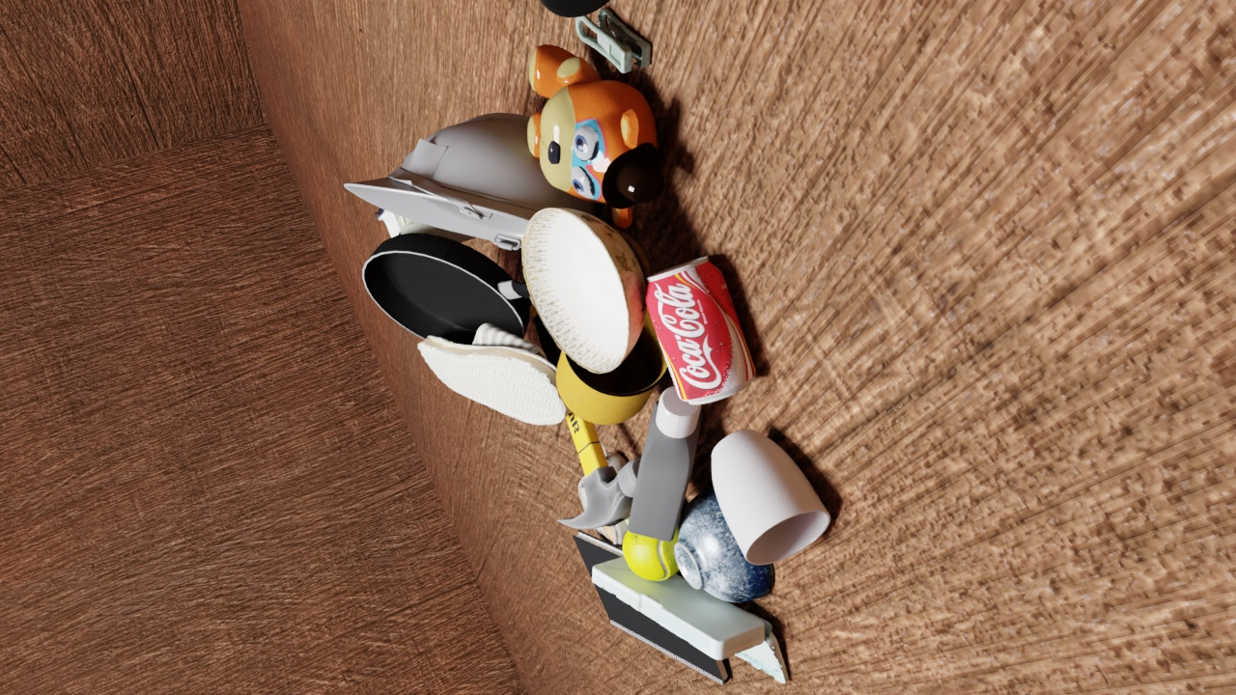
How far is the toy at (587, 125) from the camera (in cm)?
71.3
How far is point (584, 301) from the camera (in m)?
0.71
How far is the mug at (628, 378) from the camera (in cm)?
84.7
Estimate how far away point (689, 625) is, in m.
0.86
